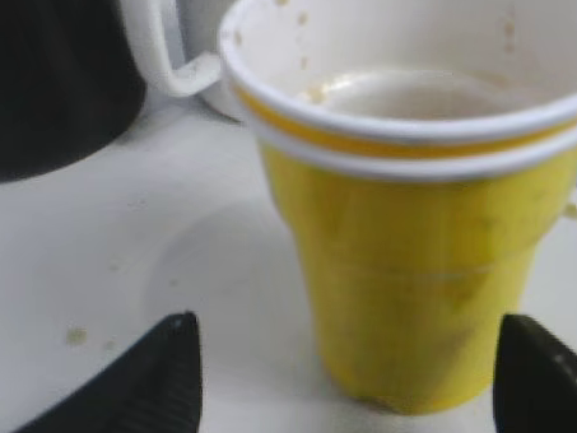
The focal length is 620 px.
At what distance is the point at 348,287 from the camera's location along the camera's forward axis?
0.12m

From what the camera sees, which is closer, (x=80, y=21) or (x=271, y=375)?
(x=271, y=375)

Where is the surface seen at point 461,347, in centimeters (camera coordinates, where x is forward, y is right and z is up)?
(12.5, 3.5, -2.6)

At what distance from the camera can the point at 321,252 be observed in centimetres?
11.4

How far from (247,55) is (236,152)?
11.3 centimetres

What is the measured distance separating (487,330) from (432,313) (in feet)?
0.06

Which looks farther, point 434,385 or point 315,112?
point 434,385

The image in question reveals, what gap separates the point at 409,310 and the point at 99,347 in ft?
0.29

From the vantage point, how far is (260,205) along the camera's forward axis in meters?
0.20

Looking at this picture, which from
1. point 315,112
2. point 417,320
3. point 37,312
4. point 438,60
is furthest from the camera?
point 37,312

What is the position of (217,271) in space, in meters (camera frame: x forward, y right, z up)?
(0.183, -0.020, -0.016)

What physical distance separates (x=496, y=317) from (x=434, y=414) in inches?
1.23

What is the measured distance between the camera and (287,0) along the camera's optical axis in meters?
0.13

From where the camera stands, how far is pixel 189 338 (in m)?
0.11

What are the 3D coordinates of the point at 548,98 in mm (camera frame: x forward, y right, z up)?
(126, 54, 24)

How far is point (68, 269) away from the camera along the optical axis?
0.621 ft

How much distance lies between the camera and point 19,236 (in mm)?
203

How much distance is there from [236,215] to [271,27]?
0.09 meters

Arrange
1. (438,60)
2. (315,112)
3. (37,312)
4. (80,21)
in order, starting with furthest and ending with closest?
(80,21) > (37,312) > (438,60) > (315,112)

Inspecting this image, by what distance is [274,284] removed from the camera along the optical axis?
17.6 cm

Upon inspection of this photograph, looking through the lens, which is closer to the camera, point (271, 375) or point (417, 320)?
point (417, 320)

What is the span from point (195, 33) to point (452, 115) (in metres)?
0.12

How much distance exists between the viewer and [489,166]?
0.09 metres
